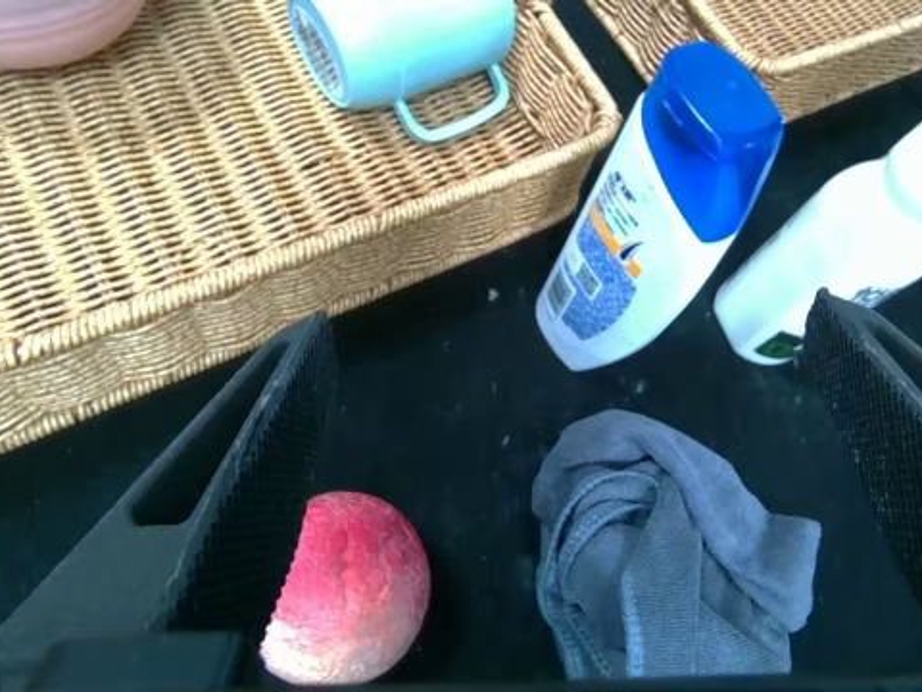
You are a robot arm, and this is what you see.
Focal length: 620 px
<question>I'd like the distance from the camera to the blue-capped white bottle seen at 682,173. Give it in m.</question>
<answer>0.195 m</answer>
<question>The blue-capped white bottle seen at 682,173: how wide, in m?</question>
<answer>0.055 m</answer>
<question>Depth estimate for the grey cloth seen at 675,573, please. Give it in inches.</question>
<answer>8.8 in</answer>
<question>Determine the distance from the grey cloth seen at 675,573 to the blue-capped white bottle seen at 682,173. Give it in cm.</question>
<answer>13.9 cm</answer>
